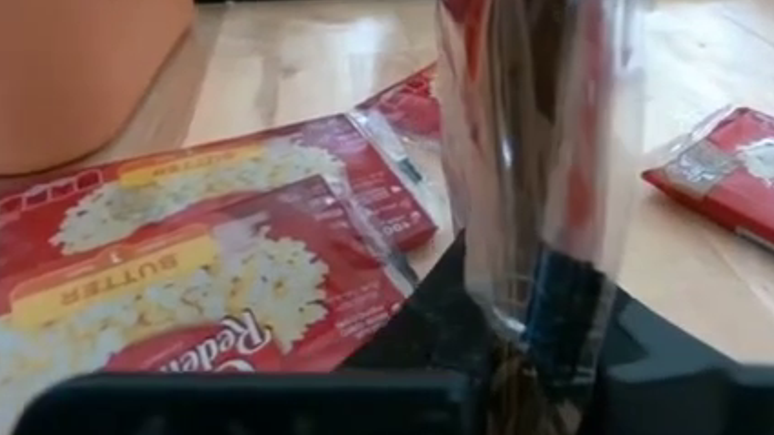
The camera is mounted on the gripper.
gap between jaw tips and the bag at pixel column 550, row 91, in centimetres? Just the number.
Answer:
4.5
